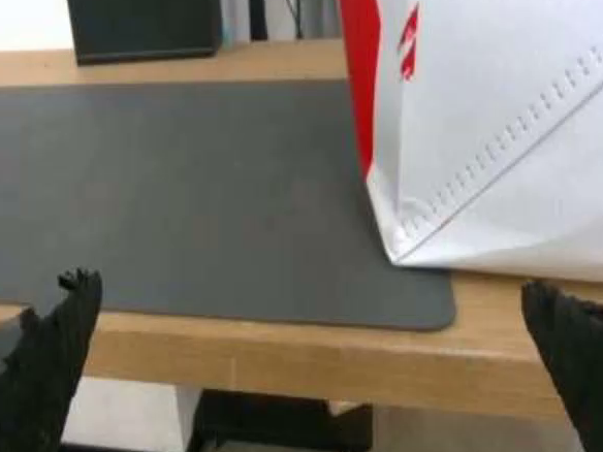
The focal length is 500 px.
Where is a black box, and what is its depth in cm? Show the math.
Pixel: (134, 12)
Endpoints: (70, 17), (220, 6)
Apparent size = sqrt((220 - 70)**2 + (17 - 6)**2) = 150 px
Actual size ~ 21.1 cm
Depth = focal length * actual size / apparent size = 500 * 21.1 / 150 = 70.3 cm
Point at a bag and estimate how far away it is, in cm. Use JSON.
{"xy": [558, 71], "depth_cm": 19.3}
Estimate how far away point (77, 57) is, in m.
0.720
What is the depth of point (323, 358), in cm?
21.7
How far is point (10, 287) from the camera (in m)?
0.259
